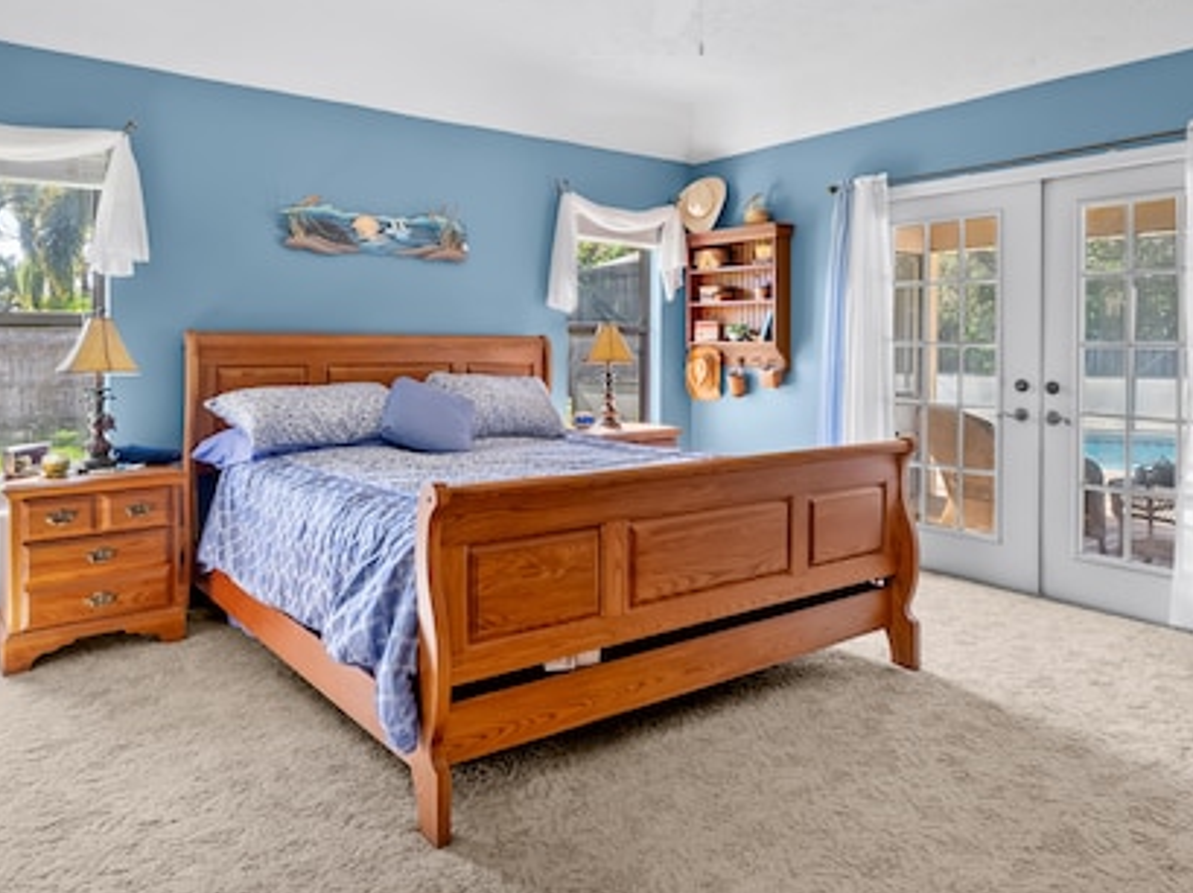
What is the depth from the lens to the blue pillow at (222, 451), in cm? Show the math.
Opposite edges: (194, 459), (250, 440)
True span parallel to the image plane: about 25.6 cm
Span in pixels = sqrt((250 - 194)^2 + (459 - 440)^2) = 59 px
Focal length: about 890 px
Distance = focal length * true span / span in pixels = 890 * 25.6 / 59 = 386.2 cm
